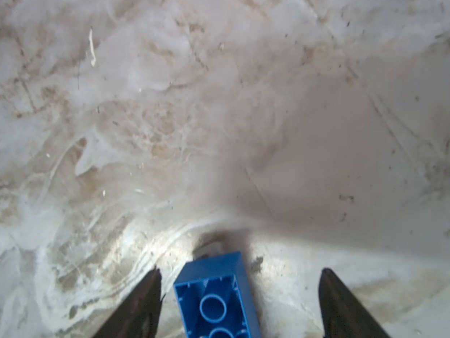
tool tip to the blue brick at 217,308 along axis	0.4 in
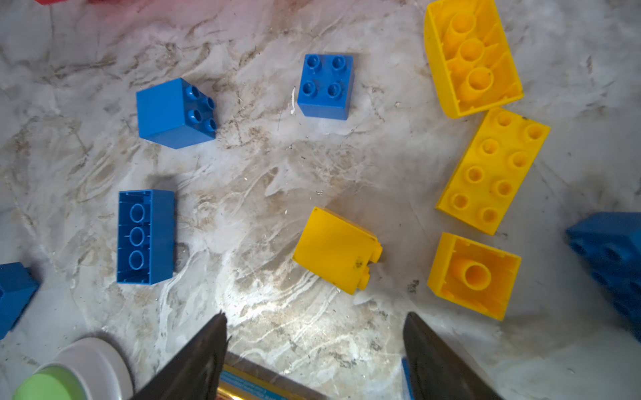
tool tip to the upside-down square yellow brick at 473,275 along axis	1.1 in
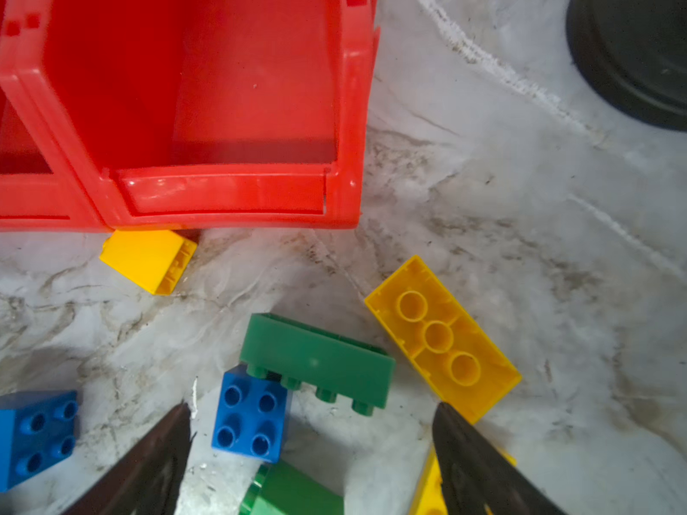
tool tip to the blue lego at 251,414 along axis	1.0 in
